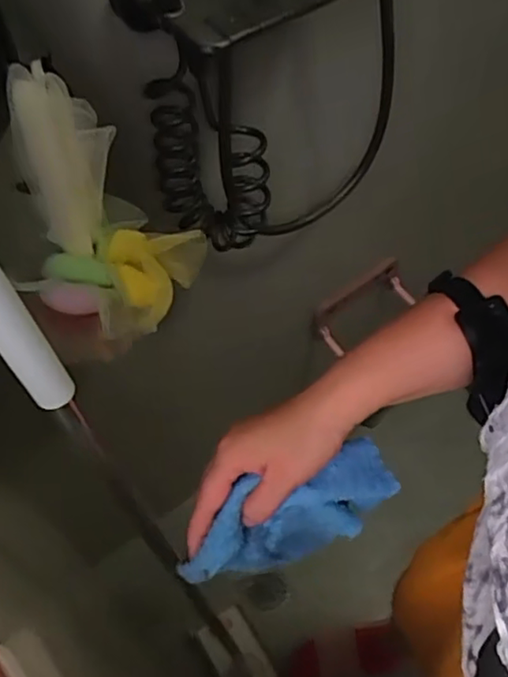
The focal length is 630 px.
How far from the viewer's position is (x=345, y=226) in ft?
3.671

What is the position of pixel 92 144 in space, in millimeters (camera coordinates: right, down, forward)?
(-113, -138, 454)

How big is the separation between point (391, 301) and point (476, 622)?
39.16 inches

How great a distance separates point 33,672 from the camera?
0.434m

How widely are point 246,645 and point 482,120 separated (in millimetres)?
1076

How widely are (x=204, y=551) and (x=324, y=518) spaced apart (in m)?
0.104

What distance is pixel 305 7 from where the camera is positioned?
21.61 inches

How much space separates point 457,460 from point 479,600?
1.115 m

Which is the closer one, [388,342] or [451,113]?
[388,342]

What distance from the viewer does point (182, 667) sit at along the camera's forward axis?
1.209m

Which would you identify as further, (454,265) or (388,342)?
(454,265)

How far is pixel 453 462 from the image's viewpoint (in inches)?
57.47

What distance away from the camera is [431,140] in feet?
3.316

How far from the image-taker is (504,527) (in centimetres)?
28.4

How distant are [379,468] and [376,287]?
848 mm

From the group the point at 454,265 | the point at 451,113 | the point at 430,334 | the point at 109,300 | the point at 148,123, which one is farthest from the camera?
the point at 454,265

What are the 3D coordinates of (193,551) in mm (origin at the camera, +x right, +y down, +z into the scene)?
(-43, 157, 462)

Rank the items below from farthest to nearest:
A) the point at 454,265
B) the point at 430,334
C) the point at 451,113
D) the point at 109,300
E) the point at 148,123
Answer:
the point at 454,265 > the point at 451,113 > the point at 148,123 > the point at 109,300 > the point at 430,334

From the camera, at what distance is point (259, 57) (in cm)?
65.9

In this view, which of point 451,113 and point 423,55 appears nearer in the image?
point 423,55

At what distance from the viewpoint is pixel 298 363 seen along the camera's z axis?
1.351m

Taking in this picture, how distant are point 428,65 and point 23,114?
635 millimetres

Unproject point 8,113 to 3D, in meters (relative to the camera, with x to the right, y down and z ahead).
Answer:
(-0.155, -0.143, 0.410)
